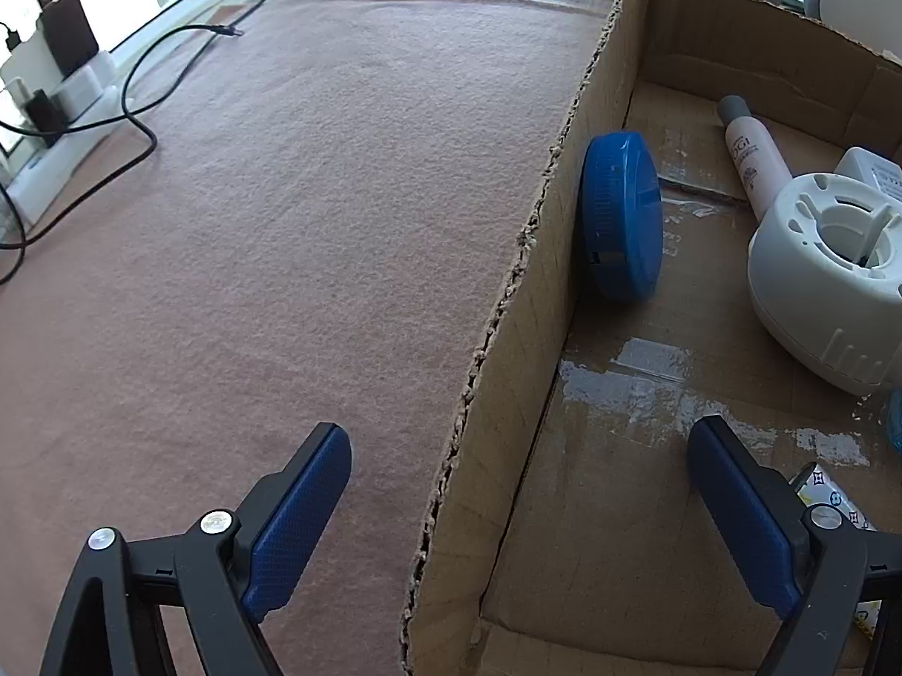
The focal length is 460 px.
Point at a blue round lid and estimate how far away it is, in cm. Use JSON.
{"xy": [618, 196], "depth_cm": 10.9}
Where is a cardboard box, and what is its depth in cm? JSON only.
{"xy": [581, 621], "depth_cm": 9.4}
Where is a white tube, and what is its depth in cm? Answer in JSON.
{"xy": [762, 169], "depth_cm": 15.0}
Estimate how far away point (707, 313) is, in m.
0.142
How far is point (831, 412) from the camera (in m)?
0.121
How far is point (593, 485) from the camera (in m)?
0.114
